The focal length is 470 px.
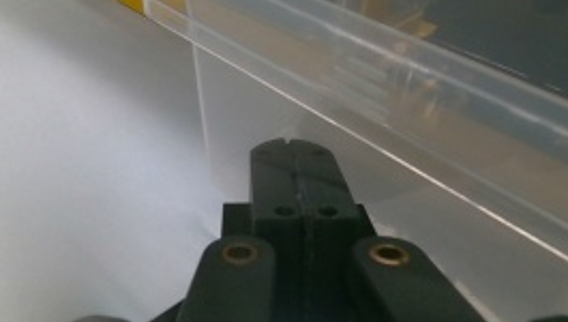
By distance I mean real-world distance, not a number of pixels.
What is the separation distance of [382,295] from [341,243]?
0.02 metres

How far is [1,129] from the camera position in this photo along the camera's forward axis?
20.3 cm

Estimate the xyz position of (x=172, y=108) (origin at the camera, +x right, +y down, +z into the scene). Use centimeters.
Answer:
(-5.4, -2.5, 22.1)

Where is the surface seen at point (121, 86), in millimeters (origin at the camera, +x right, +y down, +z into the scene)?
(-83, -38, 231)

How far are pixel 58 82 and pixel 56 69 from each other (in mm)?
13

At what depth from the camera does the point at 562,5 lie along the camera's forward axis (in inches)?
6.19

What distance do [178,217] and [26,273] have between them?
5.5 cm

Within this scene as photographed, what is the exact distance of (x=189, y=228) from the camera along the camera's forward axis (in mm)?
171

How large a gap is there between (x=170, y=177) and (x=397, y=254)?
0.13 m

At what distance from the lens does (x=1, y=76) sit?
23.2 centimetres

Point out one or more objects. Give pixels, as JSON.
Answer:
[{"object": "clear drawer", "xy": [481, 108]}]

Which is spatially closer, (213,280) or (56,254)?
(213,280)

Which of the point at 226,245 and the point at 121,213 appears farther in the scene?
the point at 121,213

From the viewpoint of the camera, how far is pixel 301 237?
0.08 m

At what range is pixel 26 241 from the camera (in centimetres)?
16.2

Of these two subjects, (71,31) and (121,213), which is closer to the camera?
(121,213)

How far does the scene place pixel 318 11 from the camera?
0.07 m

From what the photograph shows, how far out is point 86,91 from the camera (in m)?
0.23
